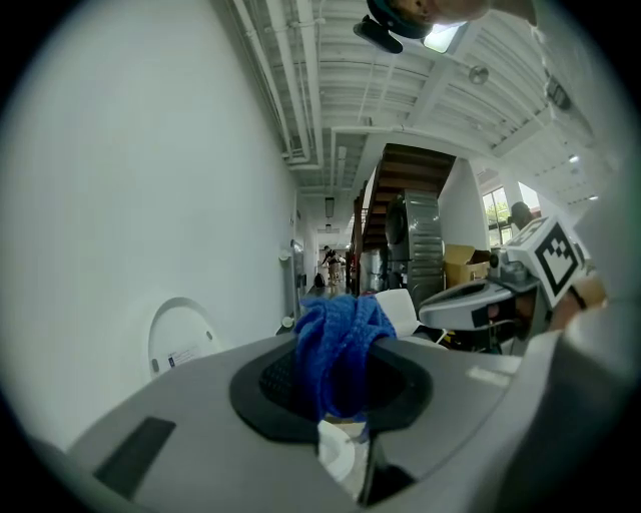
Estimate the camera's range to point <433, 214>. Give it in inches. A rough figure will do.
61 inches or so.
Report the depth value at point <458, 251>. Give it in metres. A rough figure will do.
Looks like 1.43 metres.
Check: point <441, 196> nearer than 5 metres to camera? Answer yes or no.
Yes.
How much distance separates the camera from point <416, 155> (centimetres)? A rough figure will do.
176 centimetres from the camera.
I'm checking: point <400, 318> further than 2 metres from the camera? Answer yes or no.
No.
